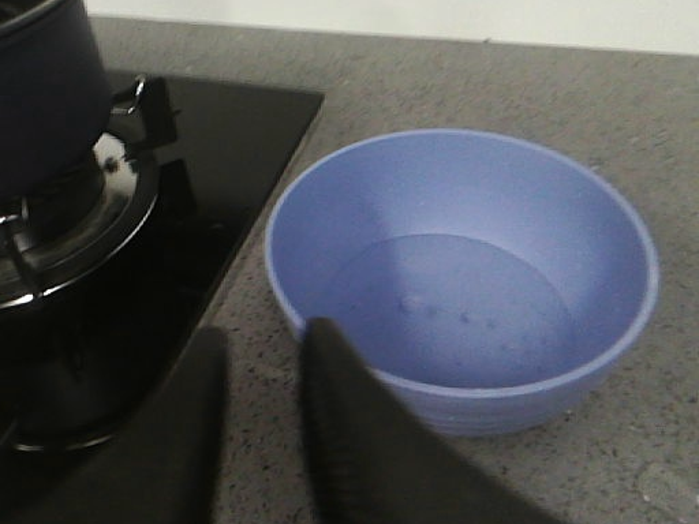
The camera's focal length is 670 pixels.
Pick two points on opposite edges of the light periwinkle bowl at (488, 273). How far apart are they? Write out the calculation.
Physical span ≈ 14.7 cm
Edge pixels: (315, 164), (611, 368)
Span in pixels = sqrt((611 - 315)^2 + (368 - 164)^2) = 359 px
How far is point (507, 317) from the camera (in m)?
0.31
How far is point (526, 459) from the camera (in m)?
0.27
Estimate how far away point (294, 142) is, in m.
0.45
